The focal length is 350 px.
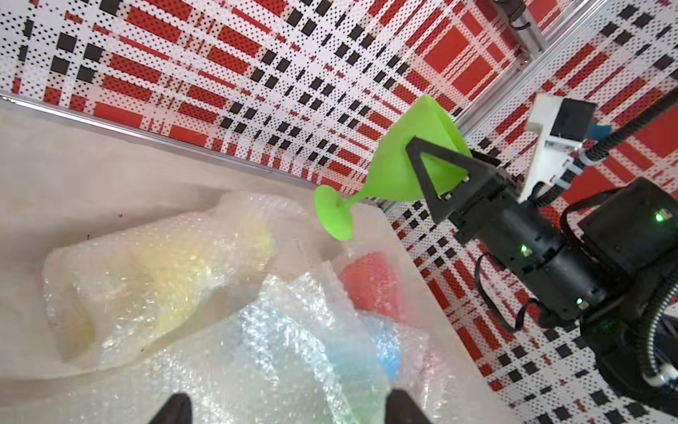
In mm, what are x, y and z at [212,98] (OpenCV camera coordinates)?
(-211, -176, 561)

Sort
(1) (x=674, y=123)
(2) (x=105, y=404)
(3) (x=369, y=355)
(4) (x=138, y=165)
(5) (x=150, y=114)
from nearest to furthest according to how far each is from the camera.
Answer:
1. (2) (x=105, y=404)
2. (3) (x=369, y=355)
3. (4) (x=138, y=165)
4. (5) (x=150, y=114)
5. (1) (x=674, y=123)

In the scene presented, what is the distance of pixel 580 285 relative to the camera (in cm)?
34.1

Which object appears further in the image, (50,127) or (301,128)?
(301,128)

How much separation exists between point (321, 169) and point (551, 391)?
0.59 metres

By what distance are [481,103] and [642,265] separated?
59.9cm

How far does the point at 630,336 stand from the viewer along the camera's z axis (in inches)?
12.63

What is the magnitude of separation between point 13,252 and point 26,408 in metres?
0.13

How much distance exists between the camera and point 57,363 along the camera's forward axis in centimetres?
25.4

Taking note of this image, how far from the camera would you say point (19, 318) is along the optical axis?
25.2 centimetres

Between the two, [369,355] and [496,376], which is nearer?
[369,355]

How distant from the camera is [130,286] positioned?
251mm

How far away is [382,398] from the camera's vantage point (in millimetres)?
348

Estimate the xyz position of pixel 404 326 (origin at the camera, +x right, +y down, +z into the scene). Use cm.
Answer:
(7.8, 13.3, 46.3)

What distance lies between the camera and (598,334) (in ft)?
1.09

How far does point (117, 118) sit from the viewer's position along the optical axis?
1.638 ft

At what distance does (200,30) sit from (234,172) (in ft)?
0.70

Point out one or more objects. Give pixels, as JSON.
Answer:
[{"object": "bubble wrap", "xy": [268, 416]}, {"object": "bare green wine glass", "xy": [405, 163]}]
